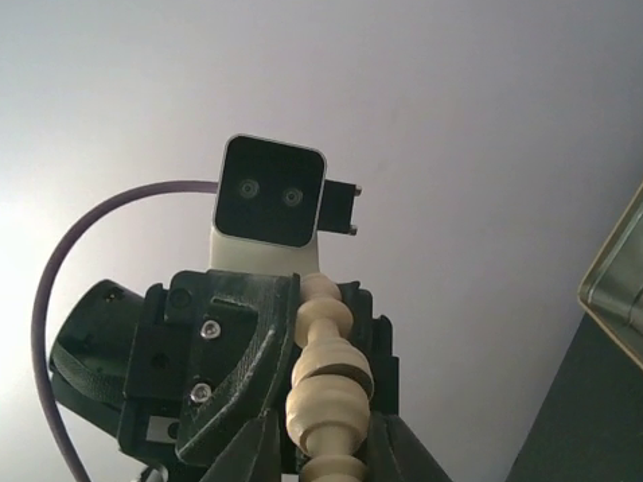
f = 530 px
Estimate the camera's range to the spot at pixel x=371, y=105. It's about 66 centimeters away.
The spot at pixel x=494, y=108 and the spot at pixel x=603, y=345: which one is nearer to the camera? Looks like the spot at pixel x=603, y=345.
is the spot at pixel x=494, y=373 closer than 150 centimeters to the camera Yes
